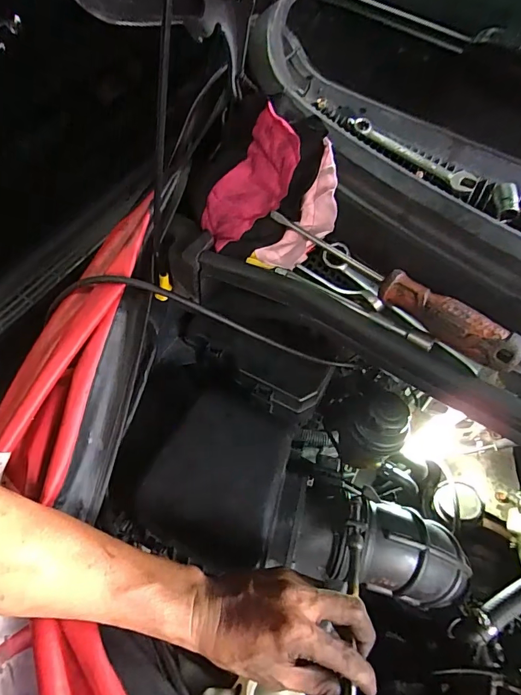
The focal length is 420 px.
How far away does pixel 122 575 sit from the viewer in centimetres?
31.2

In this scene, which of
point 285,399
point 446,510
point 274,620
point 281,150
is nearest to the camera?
point 274,620

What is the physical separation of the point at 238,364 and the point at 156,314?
0.133 m

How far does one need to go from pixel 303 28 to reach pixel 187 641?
2.054 feet

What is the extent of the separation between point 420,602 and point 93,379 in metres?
0.410

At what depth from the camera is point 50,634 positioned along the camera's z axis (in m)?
0.314

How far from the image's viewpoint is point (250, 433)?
45.8 centimetres

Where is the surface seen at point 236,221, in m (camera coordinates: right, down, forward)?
(-0.023, -0.122, 0.414)

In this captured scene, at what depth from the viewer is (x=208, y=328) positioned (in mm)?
582

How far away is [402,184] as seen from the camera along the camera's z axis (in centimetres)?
34.6

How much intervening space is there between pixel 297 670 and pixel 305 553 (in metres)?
0.127

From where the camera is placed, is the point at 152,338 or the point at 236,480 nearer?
the point at 236,480

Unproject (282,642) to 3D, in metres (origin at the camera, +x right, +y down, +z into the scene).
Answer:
(0.015, 0.209, 0.293)

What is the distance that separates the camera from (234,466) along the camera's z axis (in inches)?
16.96

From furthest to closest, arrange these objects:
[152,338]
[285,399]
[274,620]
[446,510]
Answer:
1. [446,510]
2. [285,399]
3. [152,338]
4. [274,620]

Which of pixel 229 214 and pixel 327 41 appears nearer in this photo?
pixel 229 214

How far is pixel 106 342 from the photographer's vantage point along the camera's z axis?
414 mm

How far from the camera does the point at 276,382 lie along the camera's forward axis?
544 millimetres

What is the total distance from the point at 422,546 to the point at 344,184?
358 mm

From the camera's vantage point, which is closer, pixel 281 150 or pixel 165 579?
pixel 165 579

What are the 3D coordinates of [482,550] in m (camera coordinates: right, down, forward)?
(0.338, 0.310, 0.643)

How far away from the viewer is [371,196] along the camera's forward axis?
0.357m

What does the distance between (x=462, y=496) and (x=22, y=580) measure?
1.910ft
